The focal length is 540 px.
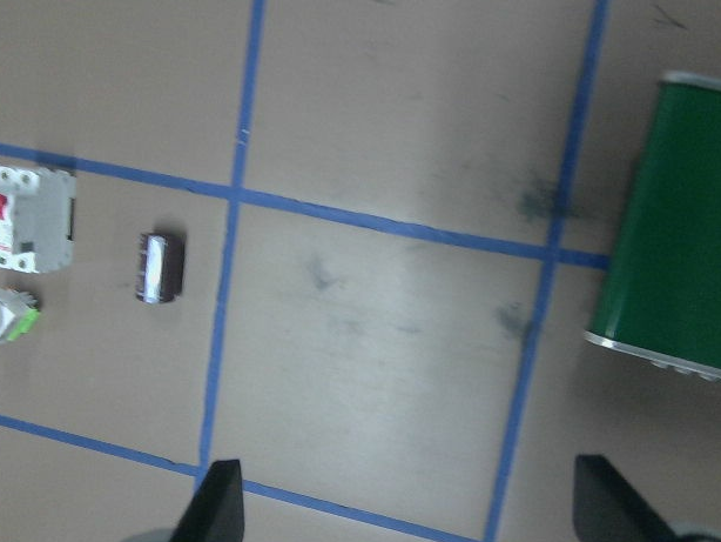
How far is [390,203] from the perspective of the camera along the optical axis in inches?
15.96

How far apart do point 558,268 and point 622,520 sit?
292 mm

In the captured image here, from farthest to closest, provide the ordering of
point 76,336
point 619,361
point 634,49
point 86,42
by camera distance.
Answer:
point 76,336 → point 86,42 → point 619,361 → point 634,49

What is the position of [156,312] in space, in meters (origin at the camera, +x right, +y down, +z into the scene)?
(-0.168, 0.034, 0.448)

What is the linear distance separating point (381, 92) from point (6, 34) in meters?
0.308

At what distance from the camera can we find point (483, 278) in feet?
1.317

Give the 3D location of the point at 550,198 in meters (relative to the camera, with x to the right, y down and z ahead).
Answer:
(0.135, -0.052, 0.385)

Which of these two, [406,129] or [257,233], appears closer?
[406,129]

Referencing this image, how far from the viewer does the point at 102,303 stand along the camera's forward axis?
455 millimetres

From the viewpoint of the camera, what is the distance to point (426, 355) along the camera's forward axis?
0.417m

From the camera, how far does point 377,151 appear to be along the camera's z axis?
1.317ft

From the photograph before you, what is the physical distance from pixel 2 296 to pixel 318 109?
0.295 metres

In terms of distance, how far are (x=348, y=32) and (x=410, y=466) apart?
13.12 inches

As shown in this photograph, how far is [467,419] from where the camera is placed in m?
0.418

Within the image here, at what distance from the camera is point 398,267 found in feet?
1.348

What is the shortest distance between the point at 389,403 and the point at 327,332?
0.245ft

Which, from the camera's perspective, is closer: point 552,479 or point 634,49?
point 634,49

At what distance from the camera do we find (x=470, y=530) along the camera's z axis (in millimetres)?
430

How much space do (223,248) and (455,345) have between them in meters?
0.196

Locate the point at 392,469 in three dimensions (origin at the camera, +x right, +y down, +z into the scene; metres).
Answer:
(0.026, 0.159, 0.434)

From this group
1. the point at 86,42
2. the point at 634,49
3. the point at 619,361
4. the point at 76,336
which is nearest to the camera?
the point at 634,49

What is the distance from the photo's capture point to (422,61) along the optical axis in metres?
0.388
